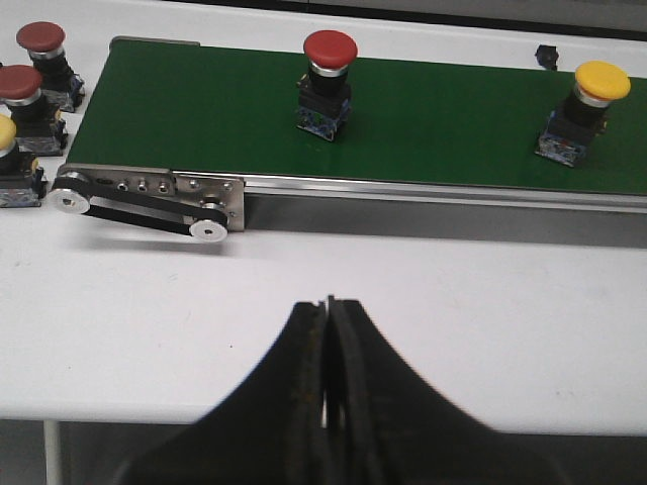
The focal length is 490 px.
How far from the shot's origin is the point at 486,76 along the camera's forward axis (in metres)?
0.46

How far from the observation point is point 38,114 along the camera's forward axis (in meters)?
0.42

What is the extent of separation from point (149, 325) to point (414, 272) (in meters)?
0.21

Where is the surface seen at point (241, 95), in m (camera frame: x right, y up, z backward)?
(-0.070, 0.104, -0.417)

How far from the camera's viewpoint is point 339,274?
40.4 centimetres

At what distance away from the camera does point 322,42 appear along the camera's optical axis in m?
0.35

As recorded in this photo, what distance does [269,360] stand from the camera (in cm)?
8.9

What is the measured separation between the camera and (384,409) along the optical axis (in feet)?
0.24

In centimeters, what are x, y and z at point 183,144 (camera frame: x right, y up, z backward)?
(-10.7, 5.7, -37.8)

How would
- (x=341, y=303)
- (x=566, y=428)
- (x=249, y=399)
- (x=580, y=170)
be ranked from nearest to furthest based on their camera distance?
(x=249, y=399) < (x=341, y=303) < (x=566, y=428) < (x=580, y=170)

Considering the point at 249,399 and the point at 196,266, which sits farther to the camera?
the point at 196,266

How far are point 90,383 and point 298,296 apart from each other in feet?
0.51

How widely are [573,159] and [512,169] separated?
4.9 centimetres

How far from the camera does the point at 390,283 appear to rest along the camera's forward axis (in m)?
0.40

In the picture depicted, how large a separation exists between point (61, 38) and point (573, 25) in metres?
0.60

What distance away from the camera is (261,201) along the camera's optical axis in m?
0.44

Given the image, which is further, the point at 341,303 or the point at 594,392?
the point at 594,392

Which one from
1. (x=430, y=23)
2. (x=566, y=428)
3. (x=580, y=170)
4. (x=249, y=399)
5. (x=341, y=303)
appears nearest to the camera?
(x=249, y=399)

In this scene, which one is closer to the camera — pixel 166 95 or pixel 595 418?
pixel 595 418

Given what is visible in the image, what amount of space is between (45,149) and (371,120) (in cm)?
28.6

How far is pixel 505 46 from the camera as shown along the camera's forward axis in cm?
61.1

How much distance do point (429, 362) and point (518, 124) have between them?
0.21 meters

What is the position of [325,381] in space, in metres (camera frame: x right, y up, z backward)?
(0.000, -0.035, -0.108)
